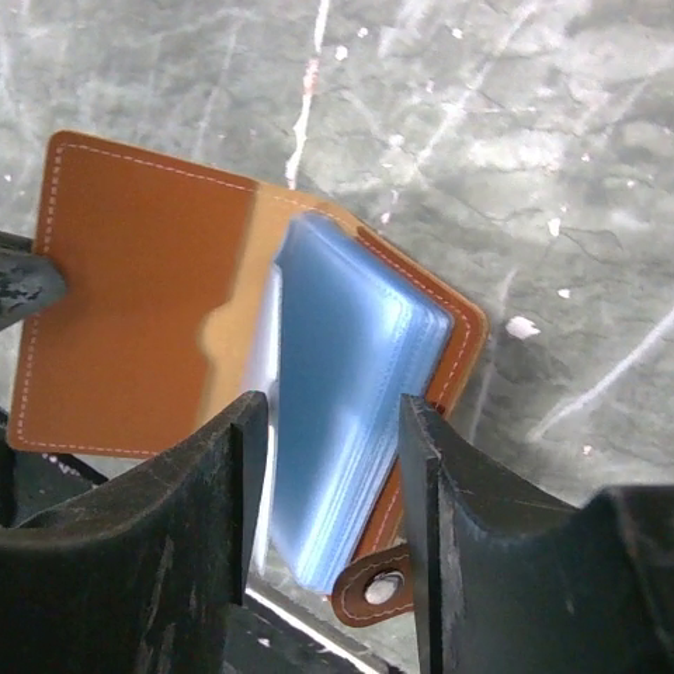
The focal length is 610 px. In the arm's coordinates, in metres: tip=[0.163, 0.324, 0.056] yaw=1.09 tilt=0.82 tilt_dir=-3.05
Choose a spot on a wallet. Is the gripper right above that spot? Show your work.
Wallet: pixel (160, 232)
Going straight down, the gripper lands at: (348, 402)
Gap right in the picture: about -0.067 m
Gap up in the picture: about 0.042 m
Picture right, in the arm's axes = (cos(yaw), sin(yaw)) = (cos(1.09), sin(1.09)) = (0.462, 0.887)
Picture up, in the arm's axes = (-sin(yaw), cos(yaw)) = (-0.887, 0.462)
Move = gap right * picture right + gap up * picture up = -0.067 * (0.462, 0.887) + 0.042 * (-0.887, 0.462) = (-0.068, -0.040) m
New position = tip + move = (0.163, 0.324) + (-0.068, -0.040) = (0.095, 0.284) m
Length of the move = sqrt((-0.068)^2 + (-0.040)^2) = 0.079 m
Lined up (within 0.02 m)? 0.079 >= 0.02, so no
